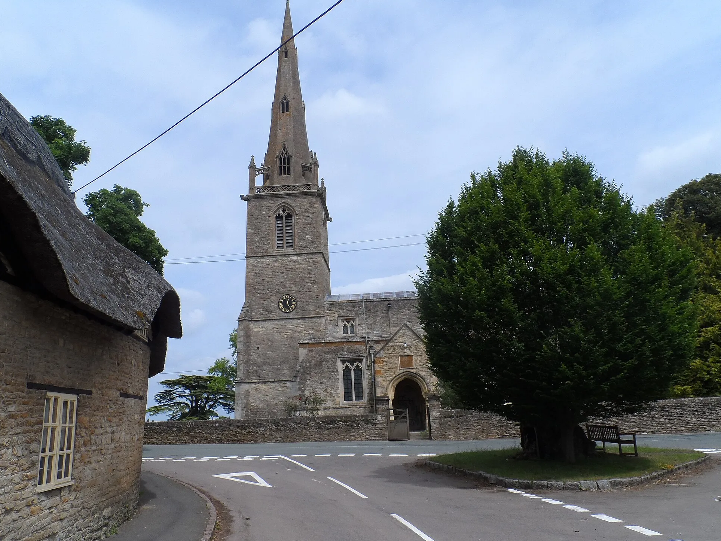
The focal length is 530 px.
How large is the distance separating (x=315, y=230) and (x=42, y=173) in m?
31.7

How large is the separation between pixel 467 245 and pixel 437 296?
64.0 inches

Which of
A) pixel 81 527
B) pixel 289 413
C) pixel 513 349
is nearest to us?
pixel 81 527

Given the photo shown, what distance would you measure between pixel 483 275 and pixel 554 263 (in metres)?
1.64

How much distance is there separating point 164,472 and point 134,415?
24.5 feet

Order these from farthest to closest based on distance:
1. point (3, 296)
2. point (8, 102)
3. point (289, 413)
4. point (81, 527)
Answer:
point (289, 413) → point (8, 102) → point (81, 527) → point (3, 296)

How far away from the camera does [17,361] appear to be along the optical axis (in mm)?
5854

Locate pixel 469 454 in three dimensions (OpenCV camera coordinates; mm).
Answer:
(3388, 5734, 16611)

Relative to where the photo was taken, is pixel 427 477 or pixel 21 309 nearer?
pixel 21 309

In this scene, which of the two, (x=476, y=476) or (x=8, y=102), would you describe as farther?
(x=476, y=476)

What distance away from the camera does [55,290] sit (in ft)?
19.6

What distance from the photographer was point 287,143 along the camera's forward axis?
4297cm

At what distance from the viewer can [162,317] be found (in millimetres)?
11430

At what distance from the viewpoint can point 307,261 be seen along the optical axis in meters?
39.3

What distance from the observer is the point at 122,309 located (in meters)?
7.23

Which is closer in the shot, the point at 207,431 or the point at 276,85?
the point at 207,431

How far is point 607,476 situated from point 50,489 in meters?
10.8

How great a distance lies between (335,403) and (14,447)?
29.4m

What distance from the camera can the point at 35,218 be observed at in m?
5.42

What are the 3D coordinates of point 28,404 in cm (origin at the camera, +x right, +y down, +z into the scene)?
(-381, 154, 605)

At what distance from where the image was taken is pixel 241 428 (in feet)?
91.0

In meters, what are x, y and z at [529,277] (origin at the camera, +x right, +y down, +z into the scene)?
(3.97, 0.17, 12.54)

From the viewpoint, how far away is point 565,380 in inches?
465
